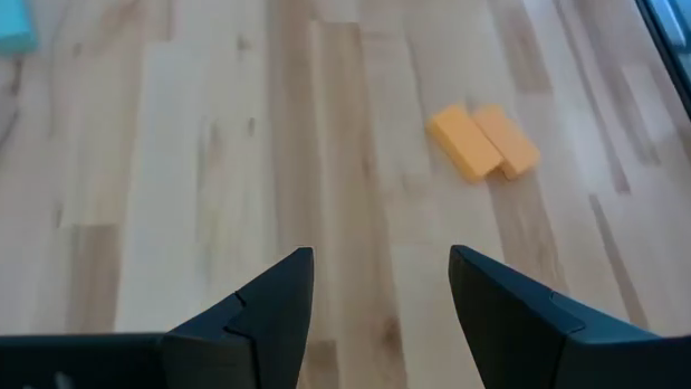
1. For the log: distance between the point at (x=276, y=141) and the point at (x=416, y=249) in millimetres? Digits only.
131
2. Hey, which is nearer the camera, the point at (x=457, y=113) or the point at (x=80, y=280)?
point at (x=80, y=280)
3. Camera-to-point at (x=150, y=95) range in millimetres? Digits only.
270
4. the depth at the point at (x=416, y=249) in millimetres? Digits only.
261
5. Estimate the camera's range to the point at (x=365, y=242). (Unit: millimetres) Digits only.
257
